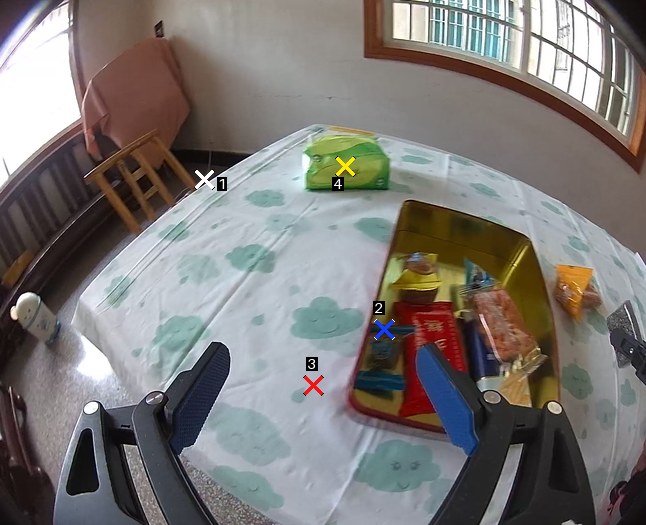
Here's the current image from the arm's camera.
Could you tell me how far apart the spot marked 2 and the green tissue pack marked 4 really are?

Looks like 25.3 centimeters.

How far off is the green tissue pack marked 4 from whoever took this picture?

I'd estimate 36.2 centimeters.

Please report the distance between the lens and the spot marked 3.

18.8 centimeters from the camera.

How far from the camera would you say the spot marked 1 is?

Looks like 178.4 centimeters.

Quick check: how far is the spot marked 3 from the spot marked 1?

200.1 centimeters or so.

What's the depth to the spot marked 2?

21.0 centimeters, roughly.

